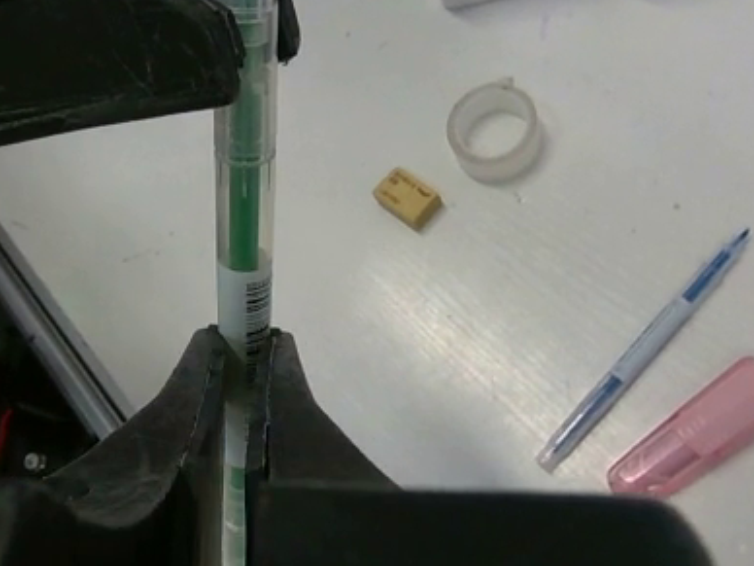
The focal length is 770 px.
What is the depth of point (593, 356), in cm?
36.2
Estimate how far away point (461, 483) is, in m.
0.365
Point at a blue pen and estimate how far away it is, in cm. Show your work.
Location: (650, 345)
Endpoints: (542, 467), (749, 231)
Size in pixels = √((749 - 542)² + (467 - 231)²) = 314 px
Physical size ≈ 14.7 cm
Depth = focal length × physical size / size in pixels = 770 × 14.7 / 314 = 36.0 cm
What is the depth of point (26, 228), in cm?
56.1
